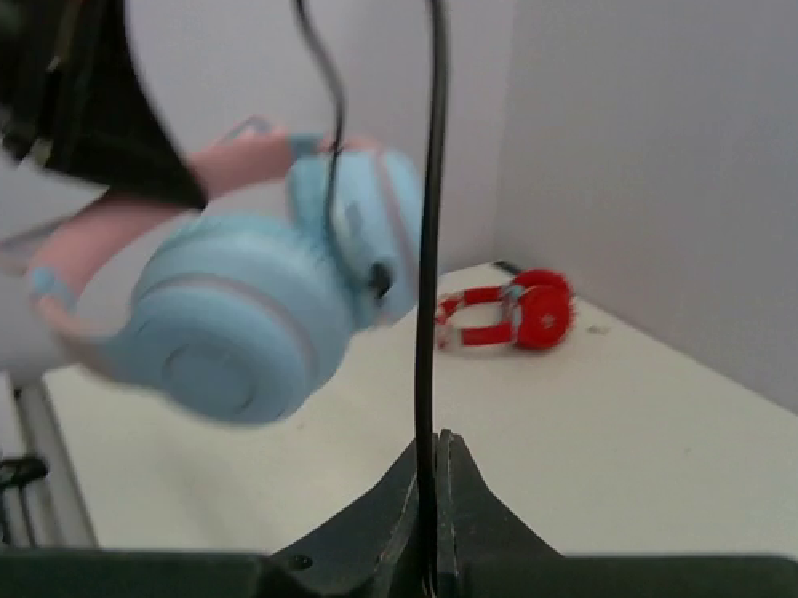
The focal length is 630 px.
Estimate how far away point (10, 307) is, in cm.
69.5
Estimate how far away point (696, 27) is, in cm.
69.6
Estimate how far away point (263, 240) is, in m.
0.22
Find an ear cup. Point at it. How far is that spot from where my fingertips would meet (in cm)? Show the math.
Where the fingertips would meet: at (437, 448), depth ≈ 14.9 cm
Ear cup: at (237, 330), depth ≈ 20.9 cm
Forward = object depth - fingertip depth = 20.9 - 14.9 = 6.0 cm
Right of the fingertips ≈ -7.0 cm
Down from the fingertips ≈ -3.3 cm
Total distance = √(forward² + right² + down²) = √(6.0² + (-7.0)² + (-3.3)²) = 9.8 cm
